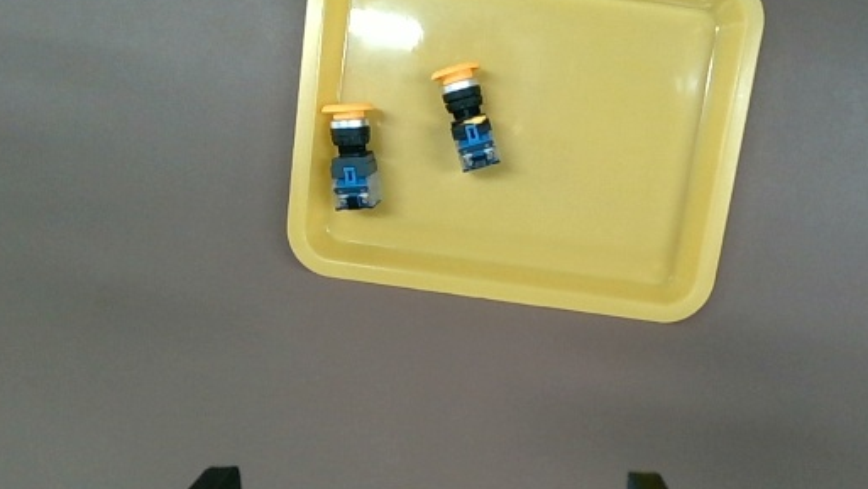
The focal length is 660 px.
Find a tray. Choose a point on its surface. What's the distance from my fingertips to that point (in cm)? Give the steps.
Where the fingertips would meet: at (440, 486), depth ~ 16.4 cm
Tray: at (648, 127), depth ~ 51.6 cm
Forward = object depth - fingertip depth = 51.6 - 16.4 = 35.2 cm
Right of the fingertips ~ 14.1 cm
Down from the fingertips ~ -15.5 cm
Total distance = sqrt(forward**2 + right**2 + down**2) = sqrt(35.2**2 + 14.1**2 + (-15.5)**2) = 41.0 cm
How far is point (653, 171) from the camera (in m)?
0.52
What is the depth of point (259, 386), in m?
0.56
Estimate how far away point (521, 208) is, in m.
0.53
